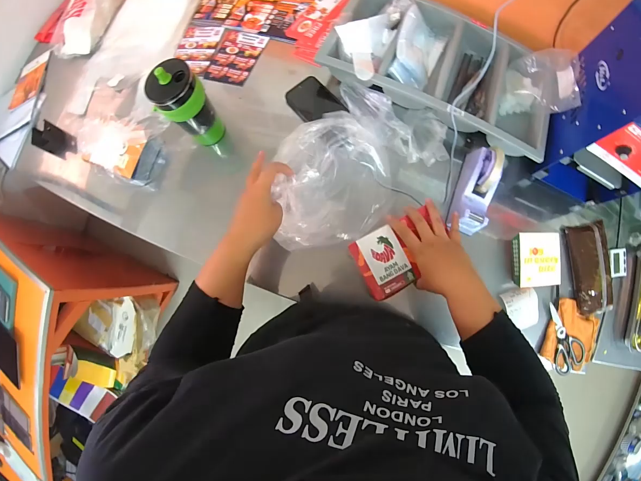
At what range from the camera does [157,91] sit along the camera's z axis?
44.5 cm

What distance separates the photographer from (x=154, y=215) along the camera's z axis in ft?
5.452

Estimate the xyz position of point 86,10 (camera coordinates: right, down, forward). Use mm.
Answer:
(-654, -603, 560)

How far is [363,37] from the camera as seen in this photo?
1.819 ft

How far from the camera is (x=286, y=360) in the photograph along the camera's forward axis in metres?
0.273

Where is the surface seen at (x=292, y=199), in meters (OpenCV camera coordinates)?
(-0.049, -0.073, 0.581)

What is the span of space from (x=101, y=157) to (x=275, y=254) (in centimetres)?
45.8

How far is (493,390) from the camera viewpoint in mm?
274

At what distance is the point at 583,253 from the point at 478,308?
40.5 cm

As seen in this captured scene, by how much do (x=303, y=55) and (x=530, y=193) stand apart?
2.077ft

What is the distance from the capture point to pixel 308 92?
66.0cm

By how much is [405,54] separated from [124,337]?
1315 mm

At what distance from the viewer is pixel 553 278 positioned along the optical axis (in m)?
0.553

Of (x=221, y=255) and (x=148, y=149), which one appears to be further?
(x=148, y=149)

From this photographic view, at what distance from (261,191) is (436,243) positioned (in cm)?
28.5

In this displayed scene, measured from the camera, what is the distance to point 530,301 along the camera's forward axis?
0.566 metres

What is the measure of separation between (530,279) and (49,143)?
1167mm

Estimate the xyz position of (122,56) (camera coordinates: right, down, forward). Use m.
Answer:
(-0.537, -0.472, 0.660)

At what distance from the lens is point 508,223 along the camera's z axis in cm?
97.2
